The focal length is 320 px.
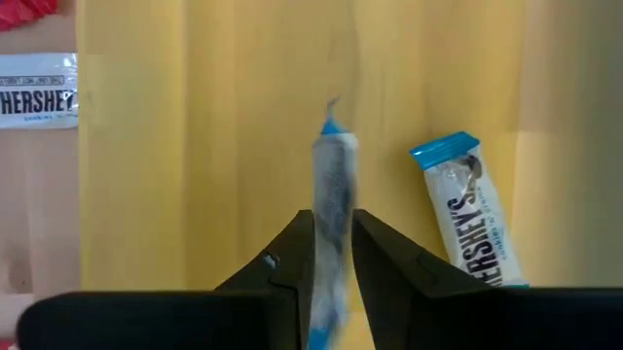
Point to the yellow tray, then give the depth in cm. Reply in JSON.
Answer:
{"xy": [195, 146], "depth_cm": 14.2}

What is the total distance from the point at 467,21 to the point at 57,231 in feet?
0.705

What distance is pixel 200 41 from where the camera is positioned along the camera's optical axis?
13.9 cm

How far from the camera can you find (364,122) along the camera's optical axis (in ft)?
0.501

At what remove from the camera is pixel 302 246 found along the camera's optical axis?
77 millimetres

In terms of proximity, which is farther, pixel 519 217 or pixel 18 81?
pixel 519 217

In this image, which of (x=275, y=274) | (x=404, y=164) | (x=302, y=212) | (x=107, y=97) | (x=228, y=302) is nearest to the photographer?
(x=228, y=302)

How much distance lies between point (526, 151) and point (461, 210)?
0.191 feet

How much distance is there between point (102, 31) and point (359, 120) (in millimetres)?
119

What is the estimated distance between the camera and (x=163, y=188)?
5.55 inches

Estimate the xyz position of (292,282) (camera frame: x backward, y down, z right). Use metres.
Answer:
(-0.060, 0.021, -0.003)

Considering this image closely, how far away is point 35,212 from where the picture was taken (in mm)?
134

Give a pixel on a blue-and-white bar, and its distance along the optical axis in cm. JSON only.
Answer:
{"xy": [332, 185], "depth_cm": 11.9}

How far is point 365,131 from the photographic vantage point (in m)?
0.153

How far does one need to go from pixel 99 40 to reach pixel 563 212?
0.768ft

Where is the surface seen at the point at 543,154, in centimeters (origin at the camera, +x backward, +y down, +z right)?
(-16.4, -1.0, 12.3)

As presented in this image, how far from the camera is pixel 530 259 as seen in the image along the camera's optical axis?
0.161 metres

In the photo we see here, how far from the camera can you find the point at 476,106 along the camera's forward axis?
161 millimetres

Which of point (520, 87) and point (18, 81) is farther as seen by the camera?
point (520, 87)
